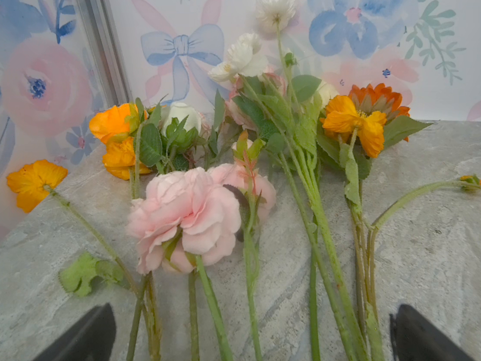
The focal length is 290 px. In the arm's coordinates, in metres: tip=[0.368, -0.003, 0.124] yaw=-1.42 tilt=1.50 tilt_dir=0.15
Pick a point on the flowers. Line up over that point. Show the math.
Flowers: pixel (185, 216)
Spot straight below the gripper: below the picture
Offset right in the picture ≈ -0.043 m
Offset up in the picture ≈ 0.088 m
Picture right, in the arm's axes = (cos(yaw), sin(yaw)) = (cos(-1.42), sin(-1.42)) = (0.150, -0.989)
Picture up, in the arm's axes = (-sin(yaw), cos(yaw)) = (0.989, 0.150)
Move = offset right × picture right + offset up × picture up = -0.043 × (0.150, -0.989) + 0.088 × (0.989, 0.150) = (0.081, 0.056) m
New position = tip + move = (0.368, -0.003) + (0.081, 0.056) = (0.449, 0.053) m
Distance to move = √(0.081² + 0.056²) = 0.098 m
Lined up to begin with (within 0.02 m)? 0.098 ≥ 0.02, so no
